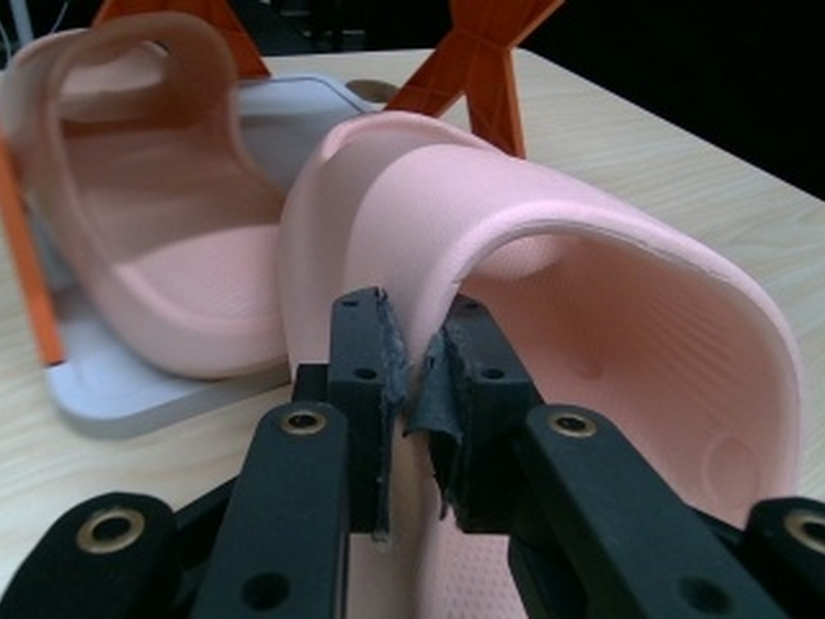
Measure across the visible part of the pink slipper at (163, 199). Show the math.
Physical span ≈ 8.9 cm
Edges: (53, 241), (253, 166)
Span in pixels = sqrt((253 - 53)^2 + (241 - 166)^2) = 214 px
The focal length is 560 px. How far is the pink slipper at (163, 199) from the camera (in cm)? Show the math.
Distance from the camera = focal length * physical span / span in pixels = 560 * 8.9 / 214 = 23.3 cm
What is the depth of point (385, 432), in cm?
8.0
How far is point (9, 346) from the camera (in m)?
0.21
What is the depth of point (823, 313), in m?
0.32
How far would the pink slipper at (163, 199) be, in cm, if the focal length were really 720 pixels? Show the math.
Distance from the camera = focal length * physical span / span in pixels = 720 * 8.9 / 214 = 29.9 cm
